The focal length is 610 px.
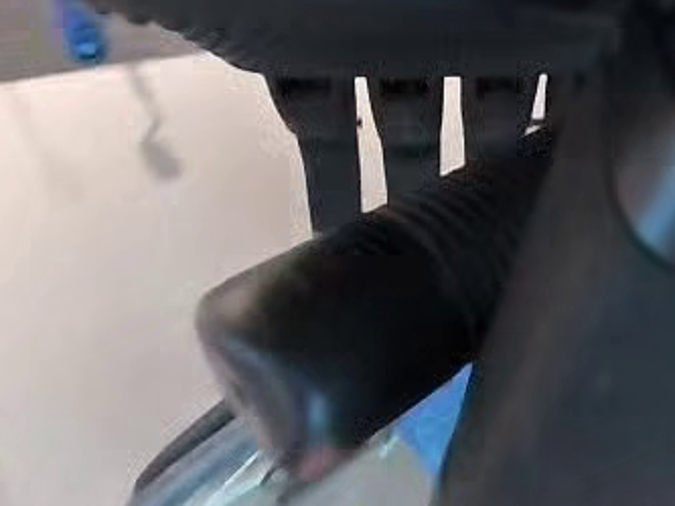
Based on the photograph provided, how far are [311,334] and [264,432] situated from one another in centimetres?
1.3

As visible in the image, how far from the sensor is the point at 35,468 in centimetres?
58.4

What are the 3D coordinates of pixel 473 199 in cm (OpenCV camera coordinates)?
(1.9, -0.8, 8.6)

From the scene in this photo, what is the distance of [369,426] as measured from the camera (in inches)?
3.04

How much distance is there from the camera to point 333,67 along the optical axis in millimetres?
73

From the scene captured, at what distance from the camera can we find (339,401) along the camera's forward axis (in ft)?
0.25

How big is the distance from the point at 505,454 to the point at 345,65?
47 millimetres

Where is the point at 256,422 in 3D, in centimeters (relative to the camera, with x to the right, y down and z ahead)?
(-1.0, 2.1, 7.9)

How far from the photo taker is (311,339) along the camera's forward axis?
79mm

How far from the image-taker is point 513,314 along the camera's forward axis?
0.06 metres

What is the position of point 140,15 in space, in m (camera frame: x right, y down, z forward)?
(-0.018, -0.023, 0.064)

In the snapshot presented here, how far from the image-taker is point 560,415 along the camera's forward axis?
0.06m

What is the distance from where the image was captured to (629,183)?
0.153ft

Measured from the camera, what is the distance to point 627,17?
0.161 ft

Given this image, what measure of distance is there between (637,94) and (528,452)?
0.04 metres
